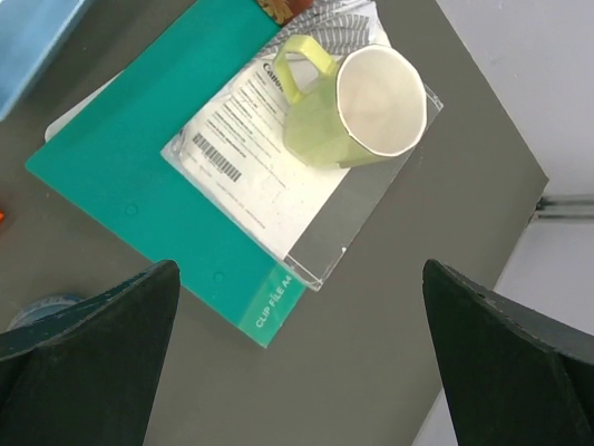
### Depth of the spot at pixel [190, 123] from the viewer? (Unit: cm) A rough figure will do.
approx. 35cm

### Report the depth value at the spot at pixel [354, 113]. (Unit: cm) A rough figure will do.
approx. 39cm

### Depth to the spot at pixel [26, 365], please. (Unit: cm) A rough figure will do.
approx. 7cm

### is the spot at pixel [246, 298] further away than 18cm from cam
yes

